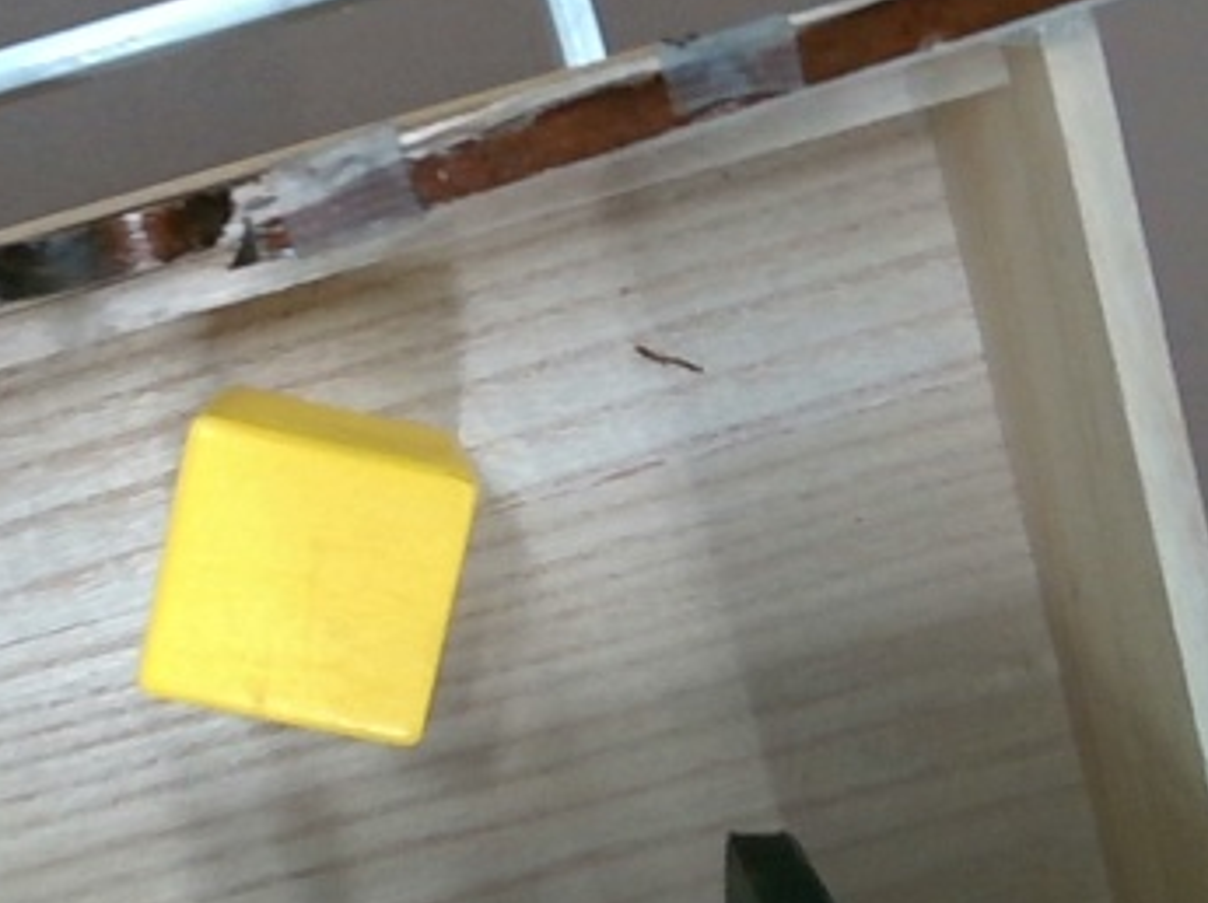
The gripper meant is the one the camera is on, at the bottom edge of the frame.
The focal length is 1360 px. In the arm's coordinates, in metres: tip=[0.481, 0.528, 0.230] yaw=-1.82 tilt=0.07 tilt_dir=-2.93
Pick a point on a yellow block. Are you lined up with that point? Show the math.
Yellow block: at (320, 523)
Going straight down, the gripper lands at: (337, 646)
Gap right in the image ≈ -0.002 m
Gap up in the image ≈ 0.021 m
Image right, in the arm's axes = (cos(yaw), sin(yaw)) = (cos(-1.82), sin(-1.82)) = (-0.247, -0.969)
Image up, in the arm's axes = (-sin(yaw), cos(yaw)) = (0.969, -0.247)
Move = gap right × image right + gap up × image up = -0.002 × (-0.247, -0.969) + 0.021 × (0.969, -0.247) = (0.021, -0.003) m
Target = tip + move = (0.481, 0.528) + (0.021, -0.003) = (0.502, 0.525) m
Length of the move = √(0.021² + (-0.003)²) = 0.021 m
Lined up (within 0.02 m)? 0.021 ≥ 0.02, so no
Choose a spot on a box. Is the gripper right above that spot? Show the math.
Box: at (779, 320)
Going straight down, the gripper lands at: (337, 646)
Gap right in the image ≈ 0.090 m
Gap up in the image ≈ 0.047 m
Image right, in the arm's axes = (cos(yaw), sin(yaw)) = (cos(-1.82), sin(-1.82)) = (-0.247, -0.969)
Image up, in the arm's axes = (-sin(yaw), cos(yaw)) = (0.969, -0.247)
Move = gap right × image right + gap up × image up = 0.090 × (-0.247, -0.969) + 0.047 × (0.969, -0.247) = (0.023, -0.099) m
Target = tip + move = (0.481, 0.528) + (0.023, -0.099) = (0.504, 0.429) m
Length of the move = √(0.023² + (-0.099)²) = 0.102 m
Lined up (within 0.02 m)? 0.102 ≥ 0.02, so no
